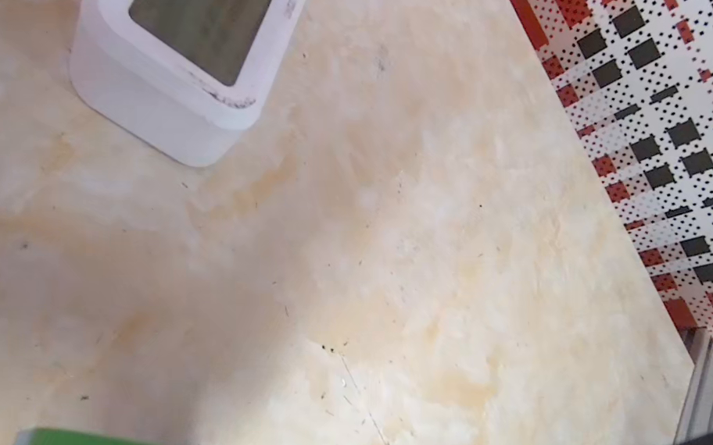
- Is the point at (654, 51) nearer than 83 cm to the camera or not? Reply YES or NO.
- YES
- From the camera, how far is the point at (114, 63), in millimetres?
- The point at (114, 63) sits about 196 mm away.
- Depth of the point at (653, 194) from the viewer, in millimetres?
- Around 550 mm.
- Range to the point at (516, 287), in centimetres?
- About 38.6 cm from the camera.
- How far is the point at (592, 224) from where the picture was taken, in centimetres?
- It's 48.4 cm away.
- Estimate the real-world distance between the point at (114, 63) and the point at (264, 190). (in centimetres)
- Straight line: 9.4 cm.
